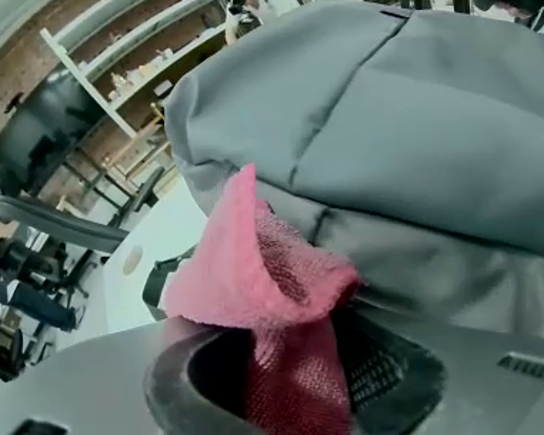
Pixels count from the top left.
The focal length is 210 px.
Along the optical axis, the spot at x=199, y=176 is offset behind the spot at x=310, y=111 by 5.5 cm.
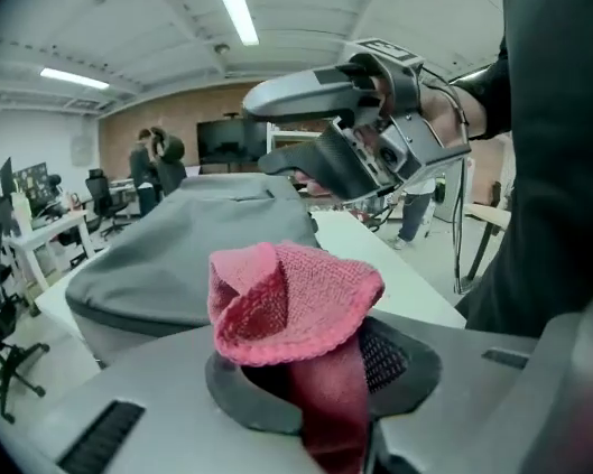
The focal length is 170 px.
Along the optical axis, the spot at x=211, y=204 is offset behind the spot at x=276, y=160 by 13.0 cm.
